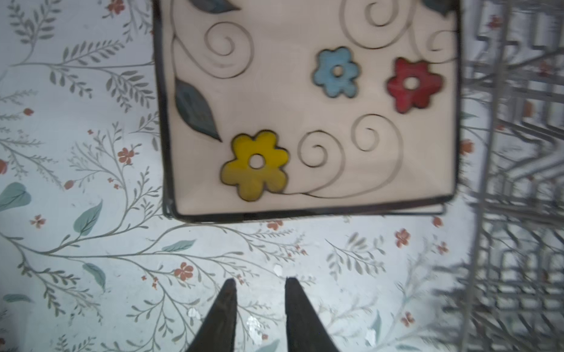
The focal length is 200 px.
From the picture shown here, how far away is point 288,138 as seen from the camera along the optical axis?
0.484 feet

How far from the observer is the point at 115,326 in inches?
6.54

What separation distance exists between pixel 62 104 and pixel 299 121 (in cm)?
19.2

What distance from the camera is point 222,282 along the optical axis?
0.597 ft

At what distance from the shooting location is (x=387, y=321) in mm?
213

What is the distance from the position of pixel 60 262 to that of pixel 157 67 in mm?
175

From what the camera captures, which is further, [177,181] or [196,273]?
[196,273]

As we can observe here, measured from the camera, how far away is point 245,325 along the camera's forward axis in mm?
66

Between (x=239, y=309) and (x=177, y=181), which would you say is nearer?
(x=177, y=181)

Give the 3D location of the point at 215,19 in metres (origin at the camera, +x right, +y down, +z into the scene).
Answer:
(-0.045, -0.100, 0.133)

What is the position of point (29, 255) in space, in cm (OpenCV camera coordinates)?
(-21.2, 6.3, 15.0)

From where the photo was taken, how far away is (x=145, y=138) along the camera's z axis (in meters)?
0.162

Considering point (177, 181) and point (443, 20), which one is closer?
point (177, 181)

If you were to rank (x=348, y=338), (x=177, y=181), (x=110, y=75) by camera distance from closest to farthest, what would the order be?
(x=177, y=181), (x=110, y=75), (x=348, y=338)

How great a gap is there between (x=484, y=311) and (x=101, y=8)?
1.457 feet

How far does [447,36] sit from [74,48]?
0.288m

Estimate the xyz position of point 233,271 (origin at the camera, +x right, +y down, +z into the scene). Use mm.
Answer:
(-45, 82, 183)

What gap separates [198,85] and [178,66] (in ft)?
0.051

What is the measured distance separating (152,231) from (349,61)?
0.205 meters

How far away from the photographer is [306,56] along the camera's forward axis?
0.148 m

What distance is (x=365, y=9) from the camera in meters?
0.154

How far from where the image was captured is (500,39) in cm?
21.3

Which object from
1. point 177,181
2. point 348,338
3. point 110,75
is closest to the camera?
point 177,181
